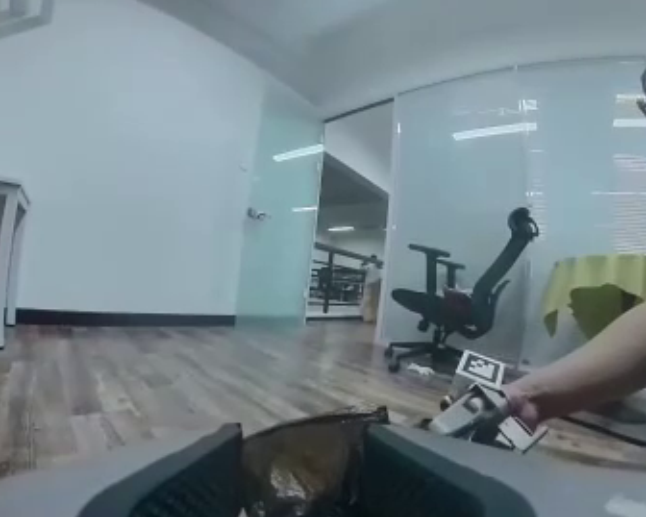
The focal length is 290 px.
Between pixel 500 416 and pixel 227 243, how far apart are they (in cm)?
237.0

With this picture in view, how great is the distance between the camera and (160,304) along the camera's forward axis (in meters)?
1.973

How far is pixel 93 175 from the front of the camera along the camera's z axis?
1599 mm

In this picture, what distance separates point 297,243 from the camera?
118.14 inches

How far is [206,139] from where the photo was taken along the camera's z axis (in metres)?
2.243

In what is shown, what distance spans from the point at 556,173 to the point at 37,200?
3.442m

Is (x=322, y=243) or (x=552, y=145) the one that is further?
(x=322, y=243)

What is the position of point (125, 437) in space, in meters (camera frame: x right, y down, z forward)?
(-0.508, 0.459, 0.567)

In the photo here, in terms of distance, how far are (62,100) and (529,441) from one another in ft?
8.627

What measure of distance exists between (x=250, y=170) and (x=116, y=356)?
6.413ft

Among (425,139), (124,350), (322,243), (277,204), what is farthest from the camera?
(322,243)

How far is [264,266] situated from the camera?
2.702 m

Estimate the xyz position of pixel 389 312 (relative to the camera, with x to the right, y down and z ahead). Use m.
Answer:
(0.560, 0.447, 2.382)

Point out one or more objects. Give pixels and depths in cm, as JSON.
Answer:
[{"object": "swivel chair", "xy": [456, 302], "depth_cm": 160.7}]

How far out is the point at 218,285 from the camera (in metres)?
2.341

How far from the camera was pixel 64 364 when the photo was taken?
0.901 metres

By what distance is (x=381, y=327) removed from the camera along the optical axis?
7.895ft

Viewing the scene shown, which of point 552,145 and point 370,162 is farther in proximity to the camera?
point 370,162
